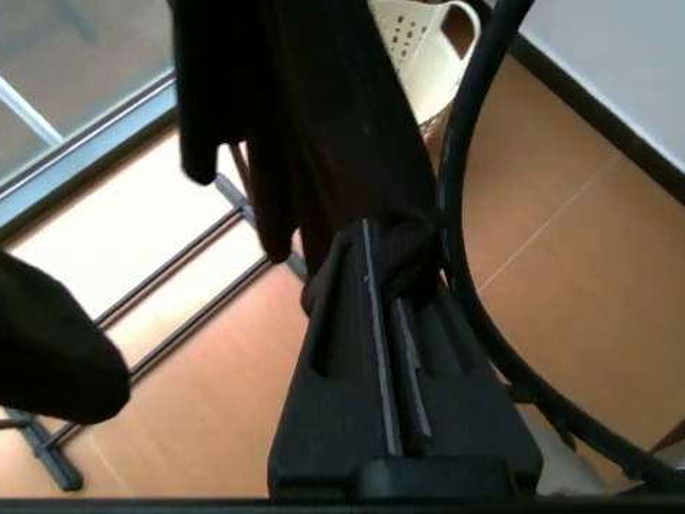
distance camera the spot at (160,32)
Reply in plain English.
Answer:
The spot at (160,32) sits about 4.2 ft away.
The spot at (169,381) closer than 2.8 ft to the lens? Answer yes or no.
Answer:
no
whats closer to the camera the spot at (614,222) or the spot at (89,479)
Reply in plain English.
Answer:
That would be the spot at (89,479).
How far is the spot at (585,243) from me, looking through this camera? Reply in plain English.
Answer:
I'd say 4.4 ft.
